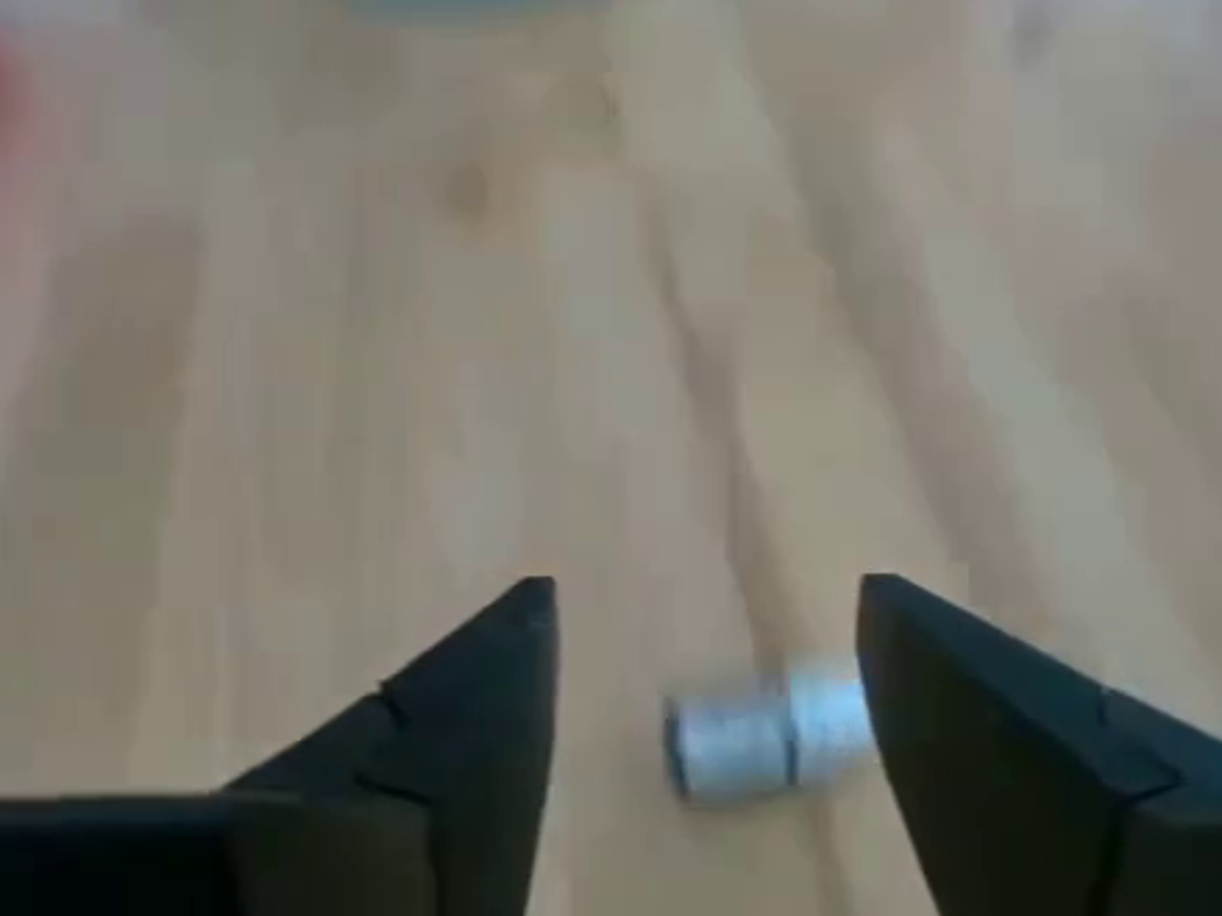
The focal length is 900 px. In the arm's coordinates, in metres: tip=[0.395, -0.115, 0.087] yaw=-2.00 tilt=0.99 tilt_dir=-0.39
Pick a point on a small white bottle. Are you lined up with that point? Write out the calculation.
Small white bottle: pixel (766, 733)
Where the gripper would land if lowered straight down: (696, 802)
Error right in the image ≈ 0.014 m
Error up in the image ≈ 0.010 m
Image right, in the arm's axes = (cos(yaw), sin(yaw)) = (cos(-2.00), sin(-2.00)) = (-0.416, -0.909)
Image up, in the arm's axes = (-sin(yaw), cos(yaw)) = (0.909, -0.416)
Move = error right × image right + error up × image up = 0.014 × (-0.416, -0.909) + 0.010 × (0.909, -0.416) = (0.003, -0.017) m
Goal = tip + move = (0.395, -0.115) + (0.003, -0.017) = (0.398, -0.132) m
Length of the move = √(0.003² + (-0.017)²) = 0.017 m
Lined up (within 0.02 m)? 0.017 < 0.02, so yes
